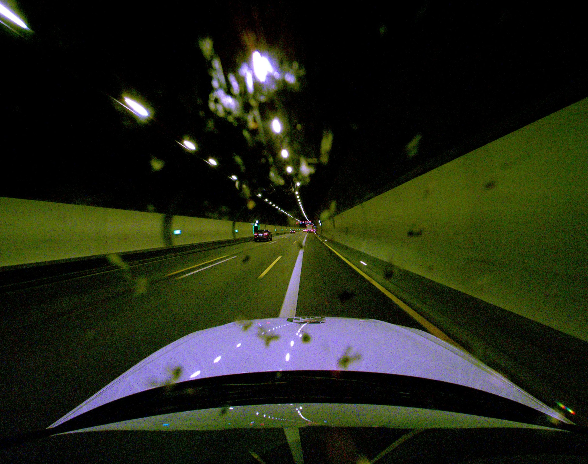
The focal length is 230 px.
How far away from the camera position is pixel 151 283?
7.62 m

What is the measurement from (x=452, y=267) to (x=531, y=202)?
2.31 m

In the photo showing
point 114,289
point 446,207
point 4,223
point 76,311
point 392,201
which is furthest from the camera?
point 4,223

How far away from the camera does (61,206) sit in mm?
12834

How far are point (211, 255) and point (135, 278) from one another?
736cm

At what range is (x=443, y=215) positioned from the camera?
6.10 m

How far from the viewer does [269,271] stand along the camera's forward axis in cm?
899

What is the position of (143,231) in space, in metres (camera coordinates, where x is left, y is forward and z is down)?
(12.03, 19.27, -0.08)

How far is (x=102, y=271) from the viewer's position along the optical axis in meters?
9.07

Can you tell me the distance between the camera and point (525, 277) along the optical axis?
3.68 meters

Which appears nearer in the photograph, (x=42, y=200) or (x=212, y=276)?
(x=212, y=276)

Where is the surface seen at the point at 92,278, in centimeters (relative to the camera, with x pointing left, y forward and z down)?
(709, 861, 160)

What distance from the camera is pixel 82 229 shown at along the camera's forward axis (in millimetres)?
14209

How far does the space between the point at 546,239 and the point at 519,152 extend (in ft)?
4.76

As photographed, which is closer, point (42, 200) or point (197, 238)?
point (42, 200)

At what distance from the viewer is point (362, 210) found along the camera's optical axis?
577 inches

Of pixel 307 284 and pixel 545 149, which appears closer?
pixel 545 149

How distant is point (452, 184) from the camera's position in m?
5.59

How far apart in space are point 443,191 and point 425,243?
5.76 feet

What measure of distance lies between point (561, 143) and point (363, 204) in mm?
11072

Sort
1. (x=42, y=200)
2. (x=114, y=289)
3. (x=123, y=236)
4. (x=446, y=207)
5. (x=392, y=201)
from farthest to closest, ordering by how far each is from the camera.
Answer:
1. (x=123, y=236)
2. (x=42, y=200)
3. (x=392, y=201)
4. (x=114, y=289)
5. (x=446, y=207)

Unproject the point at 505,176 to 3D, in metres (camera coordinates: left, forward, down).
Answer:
(-3.85, 4.09, -0.99)

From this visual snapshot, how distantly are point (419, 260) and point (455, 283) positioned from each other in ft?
6.23
